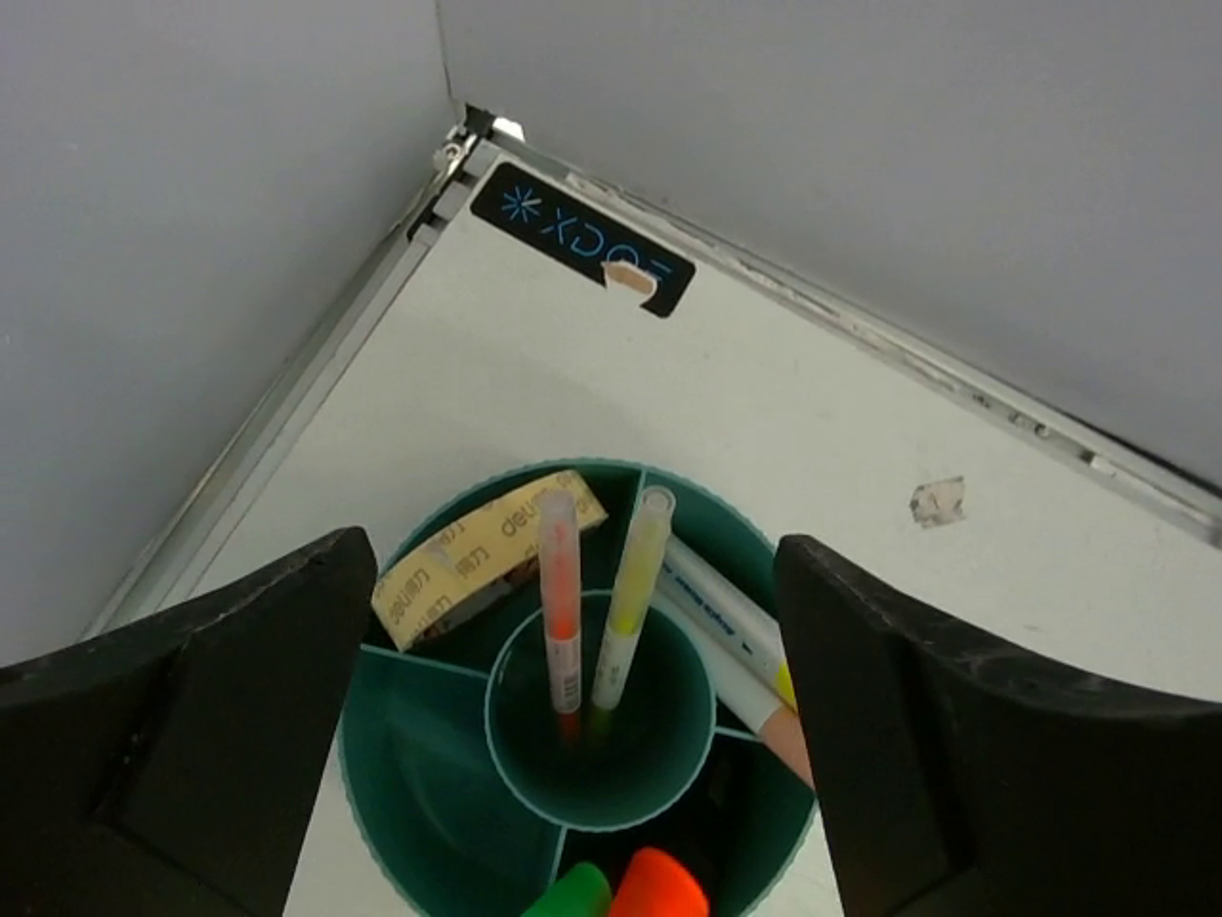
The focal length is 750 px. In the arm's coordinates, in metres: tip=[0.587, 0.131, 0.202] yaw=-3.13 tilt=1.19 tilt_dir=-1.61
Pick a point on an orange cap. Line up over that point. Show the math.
Orange cap: pixel (652, 874)
Spot straight below the gripper: (561, 566)
Offset right in the picture ≈ 0.031 m
Offset up in the picture ≈ -0.075 m
Picture right, in the arm's axes = (cos(yaw), sin(yaw)) = (cos(-3.13), sin(-3.13)) = (-1.000, -0.012)
Picture up, in the arm's axes = (-sin(yaw), cos(yaw)) = (0.012, -1.000)
Move = offset right · picture right + offset up · picture up = 0.031 · (-1.000, -0.012) + (-0.075) · (0.012, -1.000) = (-0.032, 0.075) m
New position = tip + move = (0.587, 0.131) + (-0.032, 0.075) = (0.555, 0.206) m
Length of the move = √((-0.032)² + 0.075²) = 0.082 m
Already lined up (within 0.02 m)? 0.082 ≥ 0.02, so no
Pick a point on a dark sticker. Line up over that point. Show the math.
Dark sticker: pixel (562, 228)
Spot straight below the gripper: (561, 566)
Offset right in the picture ≈ 0.009 m
Offset up in the picture ≈ 0.190 m
Picture right, in the arm's axes = (cos(yaw), sin(yaw)) = (cos(-3.13), sin(-3.13)) = (-1.000, -0.012)
Picture up, in the arm's axes = (-sin(yaw), cos(yaw)) = (0.012, -1.000)
Move = offset right · picture right + offset up · picture up = 0.009 · (-1.000, -0.012) + 0.190 · (0.012, -1.000) = (-0.007, -0.190) m
New position = tip + move = (0.587, 0.131) + (-0.007, -0.190) = (0.580, -0.059) m
Length of the move = √((-0.007)² + (-0.190)²) = 0.190 m
Already lined up (within 0.02 m)? 0.190 ≥ 0.02, so no
